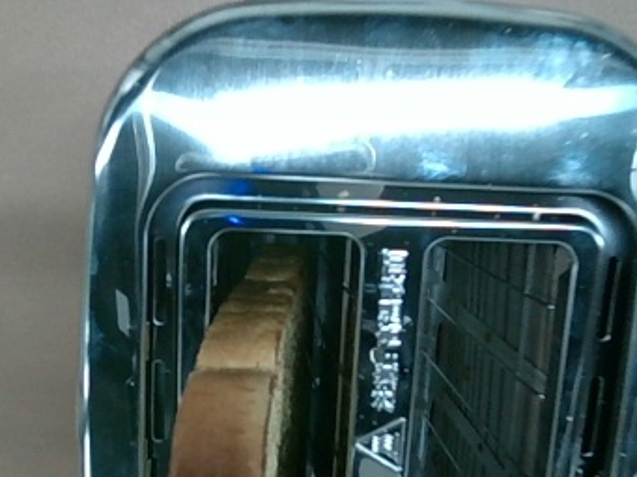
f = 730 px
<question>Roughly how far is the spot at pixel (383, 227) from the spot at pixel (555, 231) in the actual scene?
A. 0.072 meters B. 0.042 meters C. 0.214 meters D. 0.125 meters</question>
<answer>B</answer>
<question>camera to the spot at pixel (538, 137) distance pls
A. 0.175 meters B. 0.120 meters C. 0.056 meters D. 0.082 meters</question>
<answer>A</answer>
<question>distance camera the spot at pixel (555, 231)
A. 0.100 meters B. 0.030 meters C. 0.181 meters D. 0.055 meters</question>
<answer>C</answer>
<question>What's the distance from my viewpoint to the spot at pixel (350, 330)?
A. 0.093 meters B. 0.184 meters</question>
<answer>B</answer>
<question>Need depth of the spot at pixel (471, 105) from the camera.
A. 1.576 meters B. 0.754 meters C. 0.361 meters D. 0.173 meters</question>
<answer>D</answer>
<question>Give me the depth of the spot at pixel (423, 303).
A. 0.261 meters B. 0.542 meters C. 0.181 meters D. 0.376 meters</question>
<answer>C</answer>
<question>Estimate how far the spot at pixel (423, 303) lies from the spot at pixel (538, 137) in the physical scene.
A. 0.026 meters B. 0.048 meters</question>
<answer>B</answer>
